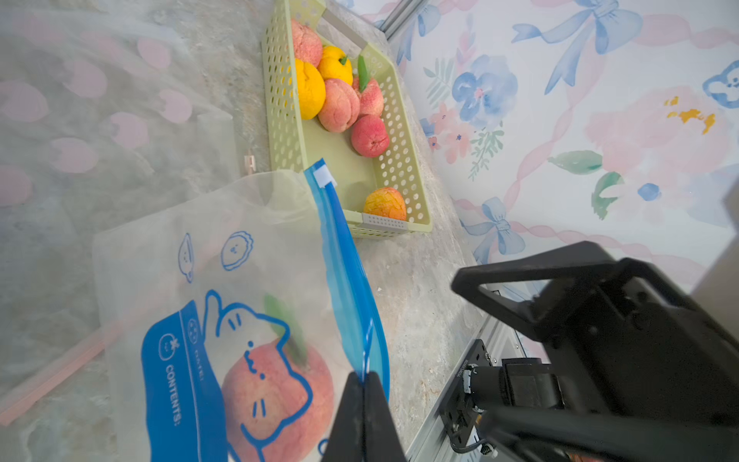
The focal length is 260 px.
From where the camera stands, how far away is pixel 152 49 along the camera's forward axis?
0.250 meters

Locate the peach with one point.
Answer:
[276,395]

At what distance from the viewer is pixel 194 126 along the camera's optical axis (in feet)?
0.761

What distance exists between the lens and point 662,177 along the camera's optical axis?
467 millimetres

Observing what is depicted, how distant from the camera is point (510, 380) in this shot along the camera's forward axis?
0.393 m

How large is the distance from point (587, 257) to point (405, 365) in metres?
0.288

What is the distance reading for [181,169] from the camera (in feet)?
0.781

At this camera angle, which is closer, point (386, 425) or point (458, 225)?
point (386, 425)

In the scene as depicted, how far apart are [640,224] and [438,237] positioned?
0.377 m

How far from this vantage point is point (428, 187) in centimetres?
58.2

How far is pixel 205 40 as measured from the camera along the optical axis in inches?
11.70

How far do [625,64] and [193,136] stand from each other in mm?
701

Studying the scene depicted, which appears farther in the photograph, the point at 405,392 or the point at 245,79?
the point at 405,392

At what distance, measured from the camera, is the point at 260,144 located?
30.6 centimetres

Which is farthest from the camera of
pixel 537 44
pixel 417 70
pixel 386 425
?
pixel 417 70

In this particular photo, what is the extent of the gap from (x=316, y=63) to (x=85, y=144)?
0.874ft

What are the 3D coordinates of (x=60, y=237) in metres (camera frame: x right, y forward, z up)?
(-0.203, 0.173, -0.002)

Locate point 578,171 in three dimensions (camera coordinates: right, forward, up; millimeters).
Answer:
(445, 537, 122)
